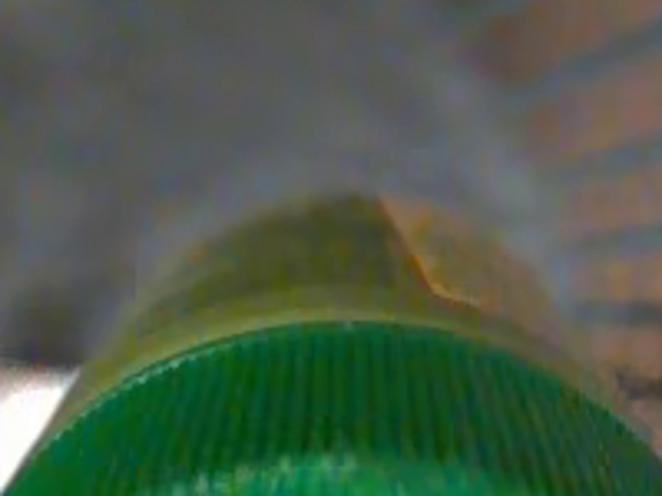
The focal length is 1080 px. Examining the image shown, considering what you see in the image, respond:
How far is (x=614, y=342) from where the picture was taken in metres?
0.404

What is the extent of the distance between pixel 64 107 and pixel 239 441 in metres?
0.320

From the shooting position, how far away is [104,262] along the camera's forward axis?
376mm

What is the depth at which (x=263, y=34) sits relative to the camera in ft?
1.310

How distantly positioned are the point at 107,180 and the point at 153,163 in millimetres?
17

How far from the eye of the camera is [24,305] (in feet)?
1.206

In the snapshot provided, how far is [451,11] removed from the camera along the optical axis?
411 millimetres

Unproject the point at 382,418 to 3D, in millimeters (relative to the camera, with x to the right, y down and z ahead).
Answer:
(4, 12, 77)

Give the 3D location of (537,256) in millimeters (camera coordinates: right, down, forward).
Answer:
(81, 2, 426)

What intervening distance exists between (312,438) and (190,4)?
0.337 meters

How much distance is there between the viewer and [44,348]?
14.50 inches

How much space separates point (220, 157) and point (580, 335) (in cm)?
15.5

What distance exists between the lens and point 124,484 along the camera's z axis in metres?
0.074

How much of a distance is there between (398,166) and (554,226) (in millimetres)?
67

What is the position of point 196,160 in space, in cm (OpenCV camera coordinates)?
(-4.8, -3.2, 38.9)

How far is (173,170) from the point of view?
1.267 ft

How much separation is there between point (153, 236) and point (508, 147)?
5.63 inches

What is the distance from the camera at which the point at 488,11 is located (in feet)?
1.299
